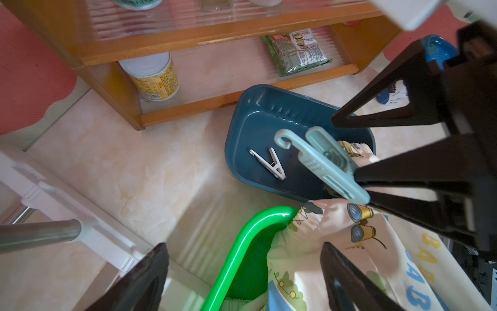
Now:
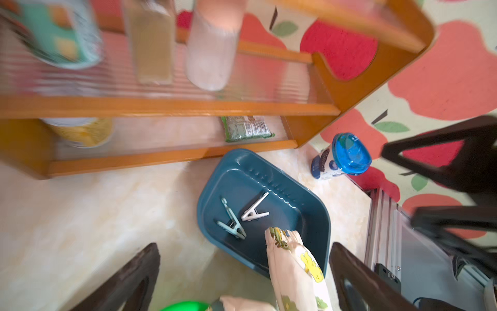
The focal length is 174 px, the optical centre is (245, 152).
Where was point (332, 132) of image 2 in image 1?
[400, 45]
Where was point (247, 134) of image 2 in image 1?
[302, 63]
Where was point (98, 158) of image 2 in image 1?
[174, 108]
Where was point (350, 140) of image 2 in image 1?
[433, 45]
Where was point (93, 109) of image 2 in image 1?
[176, 41]
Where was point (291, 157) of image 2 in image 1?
[351, 84]
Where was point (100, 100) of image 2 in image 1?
[179, 32]
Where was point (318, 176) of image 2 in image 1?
[385, 101]
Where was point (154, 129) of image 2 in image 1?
[211, 76]
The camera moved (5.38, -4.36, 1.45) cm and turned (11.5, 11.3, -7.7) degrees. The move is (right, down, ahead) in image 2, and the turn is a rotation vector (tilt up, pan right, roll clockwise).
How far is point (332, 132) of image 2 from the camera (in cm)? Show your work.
Match in image 1: (400, 45)
Lens distortion: small, but non-square pixels can throw off triangulation
Estimated depth ~ 51.3 cm
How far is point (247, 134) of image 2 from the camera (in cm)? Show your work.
Match in image 1: (302, 63)
Lens distortion: small, but non-square pixels can throw off triangulation
Estimated depth ~ 38.0 cm
